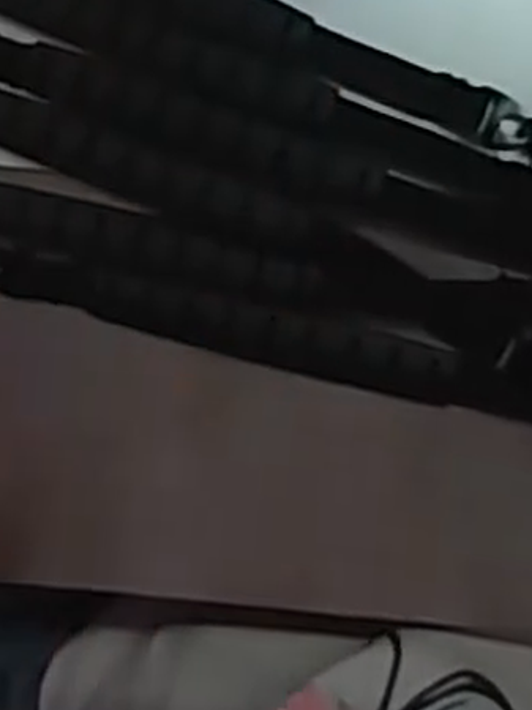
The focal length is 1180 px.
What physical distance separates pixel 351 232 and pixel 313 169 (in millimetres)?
22

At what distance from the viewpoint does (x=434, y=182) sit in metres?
0.346

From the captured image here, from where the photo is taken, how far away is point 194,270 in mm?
361

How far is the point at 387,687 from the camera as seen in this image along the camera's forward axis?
384 mm

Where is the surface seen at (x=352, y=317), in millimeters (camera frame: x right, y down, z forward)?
(26, -11, 356)

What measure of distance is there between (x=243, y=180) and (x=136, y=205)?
35mm

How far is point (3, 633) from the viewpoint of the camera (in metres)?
0.568

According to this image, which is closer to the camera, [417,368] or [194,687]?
[417,368]

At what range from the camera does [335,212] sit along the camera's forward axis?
34.8 cm

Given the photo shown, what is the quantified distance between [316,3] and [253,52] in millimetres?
24

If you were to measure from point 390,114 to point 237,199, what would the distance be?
5.2cm

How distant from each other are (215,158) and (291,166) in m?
0.023

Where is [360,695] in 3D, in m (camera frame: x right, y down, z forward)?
(0.029, 0.103, 0.376)

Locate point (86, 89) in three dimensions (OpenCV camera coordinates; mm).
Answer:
(-55, -81, 355)

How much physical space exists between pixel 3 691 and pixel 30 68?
32.6 centimetres

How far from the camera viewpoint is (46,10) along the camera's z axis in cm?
35.4

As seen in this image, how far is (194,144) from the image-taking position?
35.2cm

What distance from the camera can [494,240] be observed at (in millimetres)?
351

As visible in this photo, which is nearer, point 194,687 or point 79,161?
point 79,161

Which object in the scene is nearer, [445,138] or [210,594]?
[445,138]

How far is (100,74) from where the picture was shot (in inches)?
13.91
